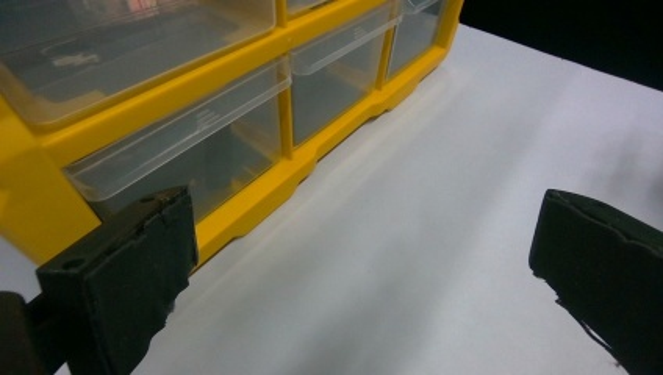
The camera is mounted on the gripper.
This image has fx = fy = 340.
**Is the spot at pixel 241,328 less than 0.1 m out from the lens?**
No

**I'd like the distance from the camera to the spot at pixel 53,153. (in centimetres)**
11.4 cm

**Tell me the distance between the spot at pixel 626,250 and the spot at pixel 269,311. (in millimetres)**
172 mm

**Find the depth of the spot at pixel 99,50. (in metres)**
0.115 m

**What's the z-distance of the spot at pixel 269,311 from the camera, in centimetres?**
19.7 cm

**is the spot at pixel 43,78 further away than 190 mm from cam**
No

